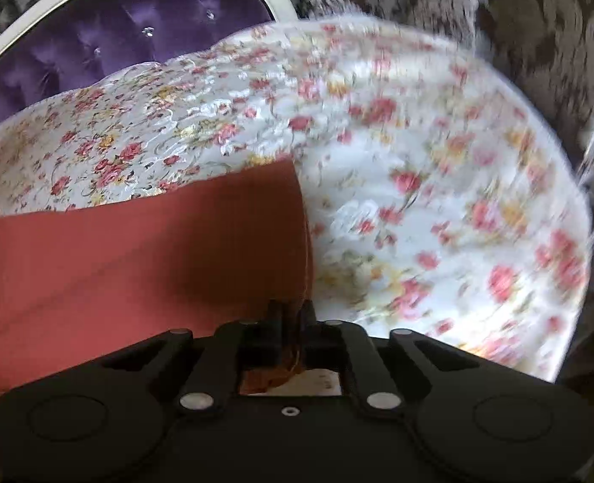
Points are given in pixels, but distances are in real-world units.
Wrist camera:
What distance is there between point (245,58) and point (370,329)?

37.2 cm.

distance from camera to point (402,156)?

24.6 cm.

How far into the scene is point (431,32), counting from the camera?

43.2 cm.

what depth is point (245,58) at

37.2 cm.

Which is at a greater distance from the camera, point (403,351) or point (370,329)?

Point (370,329).

Which one is closer up, point (277,211) or point (103,98)?

Point (277,211).

Between point (277,211) and point (431,32), what's the distance?

48.3 cm.

